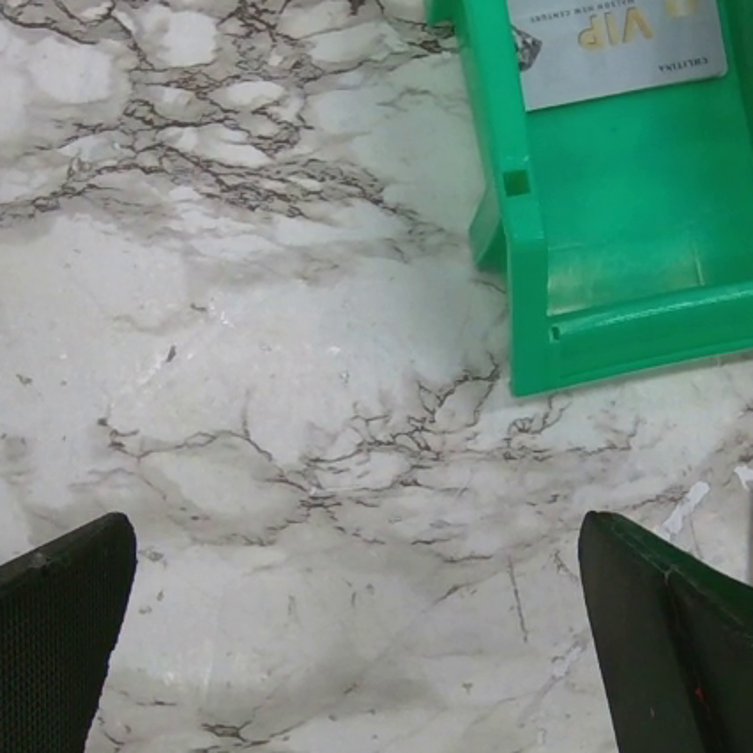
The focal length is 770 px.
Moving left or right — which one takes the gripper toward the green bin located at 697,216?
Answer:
Right.
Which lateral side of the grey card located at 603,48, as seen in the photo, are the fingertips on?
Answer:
Left.
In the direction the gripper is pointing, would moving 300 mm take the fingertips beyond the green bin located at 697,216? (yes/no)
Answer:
Yes.
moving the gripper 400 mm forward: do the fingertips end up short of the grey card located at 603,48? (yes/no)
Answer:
No.
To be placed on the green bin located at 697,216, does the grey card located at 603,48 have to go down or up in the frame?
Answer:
Down.
